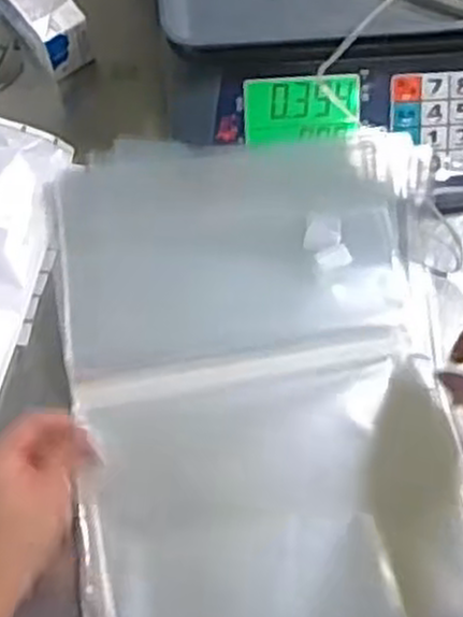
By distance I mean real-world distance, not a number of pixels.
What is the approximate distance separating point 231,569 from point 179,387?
12.4 centimetres

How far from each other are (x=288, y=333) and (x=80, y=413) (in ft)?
0.53

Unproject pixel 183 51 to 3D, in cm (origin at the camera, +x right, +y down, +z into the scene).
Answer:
(-3.6, -19.4, 61.5)

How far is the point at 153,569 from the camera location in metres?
0.60

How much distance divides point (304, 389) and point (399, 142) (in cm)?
20.1

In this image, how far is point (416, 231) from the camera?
67.4cm

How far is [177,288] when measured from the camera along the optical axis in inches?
25.12

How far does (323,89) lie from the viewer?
0.63 metres

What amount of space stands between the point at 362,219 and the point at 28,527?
324mm

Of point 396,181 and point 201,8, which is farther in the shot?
point 396,181

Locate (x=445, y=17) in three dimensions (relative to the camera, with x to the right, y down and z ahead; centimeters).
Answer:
(15.9, -21.4, 60.2)

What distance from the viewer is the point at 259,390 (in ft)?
2.09

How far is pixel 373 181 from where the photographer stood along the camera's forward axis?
25.58 inches

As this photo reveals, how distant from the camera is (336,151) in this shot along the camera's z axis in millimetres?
641

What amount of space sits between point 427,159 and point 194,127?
0.595ft

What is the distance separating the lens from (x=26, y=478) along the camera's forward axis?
517 mm

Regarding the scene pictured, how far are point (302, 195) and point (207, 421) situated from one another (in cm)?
18.2

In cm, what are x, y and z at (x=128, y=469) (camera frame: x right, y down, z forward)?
(-7.3, 10.9, 61.6)

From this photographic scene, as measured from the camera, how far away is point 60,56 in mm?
678
